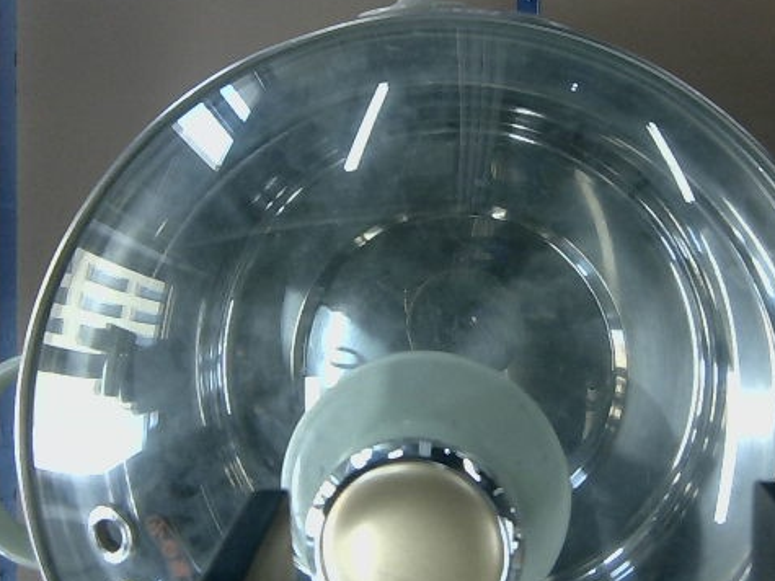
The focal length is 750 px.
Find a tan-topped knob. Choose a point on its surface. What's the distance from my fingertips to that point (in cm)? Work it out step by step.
Where the fingertips would meet: pixel (516, 502), depth: about 16.0 cm
Tan-topped knob: pixel (410, 539), depth: about 15.2 cm
Forward = object depth - fingertip depth = 15.2 - 16.0 = -0.8 cm
Right of the fingertips: about -2.2 cm
Down from the fingertips: about 0.5 cm
Distance = sqrt(forward^2 + right^2 + down^2) = sqrt((-0.8)^2 + (-2.2)^2 + 0.5^2) = 2.4 cm
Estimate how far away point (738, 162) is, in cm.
20.6
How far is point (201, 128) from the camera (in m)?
0.214
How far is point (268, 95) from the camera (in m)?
0.215
